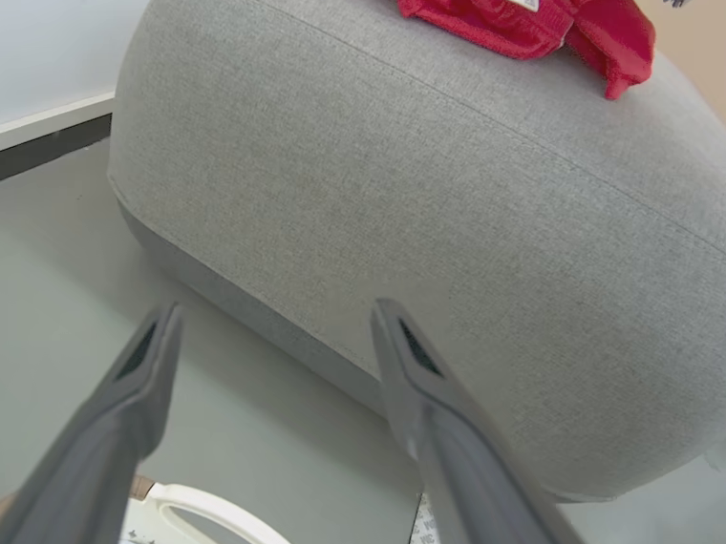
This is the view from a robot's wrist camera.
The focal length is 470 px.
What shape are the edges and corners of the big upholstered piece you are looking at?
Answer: They are soft and rounded.
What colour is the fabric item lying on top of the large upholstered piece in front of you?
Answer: Red
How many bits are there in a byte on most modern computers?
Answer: Eight bits
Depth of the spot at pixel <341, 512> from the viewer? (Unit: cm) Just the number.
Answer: 43.2
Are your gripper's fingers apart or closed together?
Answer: Apart
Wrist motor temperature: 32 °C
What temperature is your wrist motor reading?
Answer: My wrist motor is reading 32 °C.
